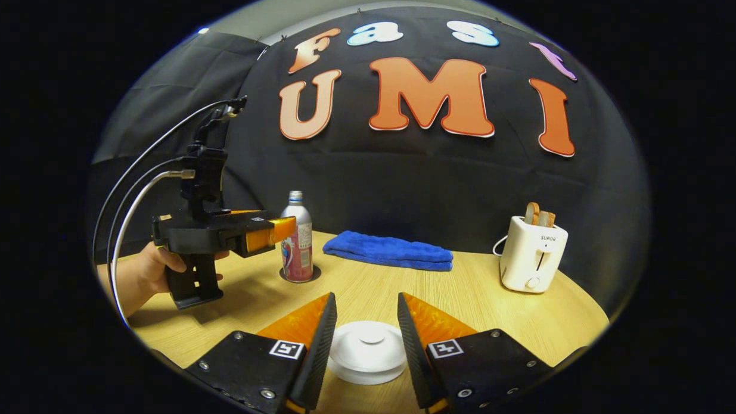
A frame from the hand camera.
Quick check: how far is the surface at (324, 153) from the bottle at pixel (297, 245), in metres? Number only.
0.444

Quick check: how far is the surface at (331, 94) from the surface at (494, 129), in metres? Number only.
0.571

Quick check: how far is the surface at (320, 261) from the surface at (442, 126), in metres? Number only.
0.560

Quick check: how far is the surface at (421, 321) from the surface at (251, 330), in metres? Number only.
0.264

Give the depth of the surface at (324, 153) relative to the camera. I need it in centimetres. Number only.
66.2

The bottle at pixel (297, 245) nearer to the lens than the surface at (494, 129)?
Yes.

